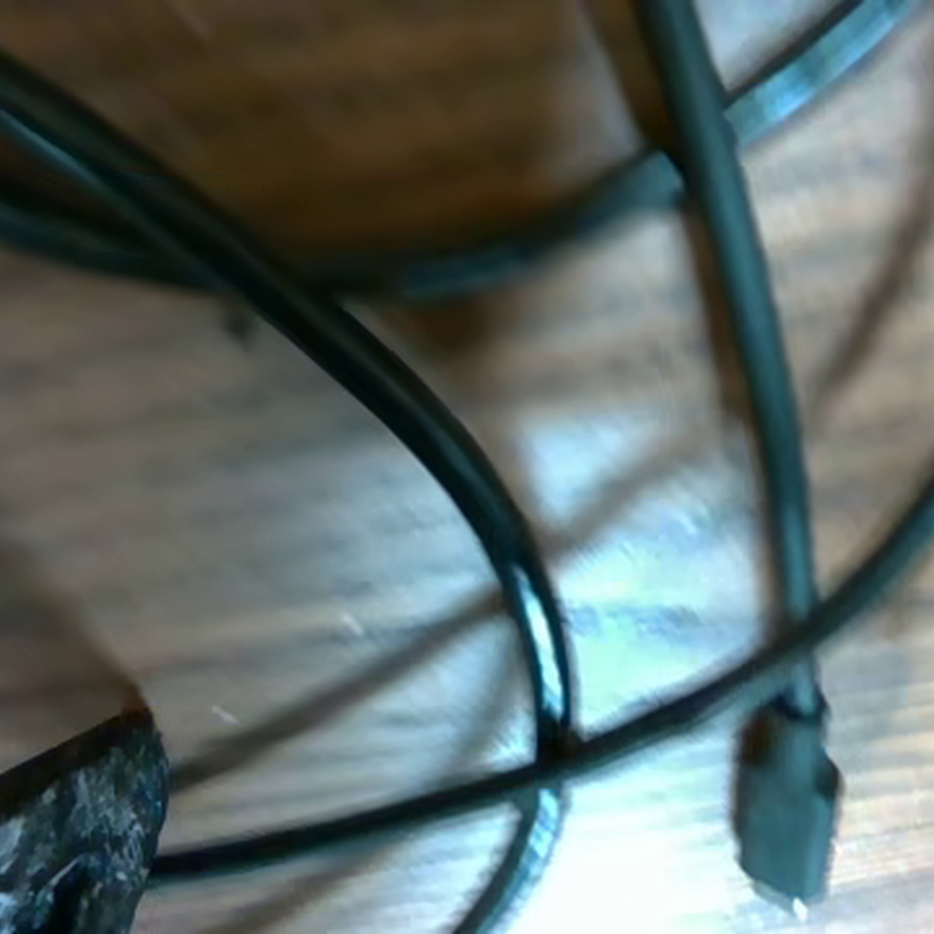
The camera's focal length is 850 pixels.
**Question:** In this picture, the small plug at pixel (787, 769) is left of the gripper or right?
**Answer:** right

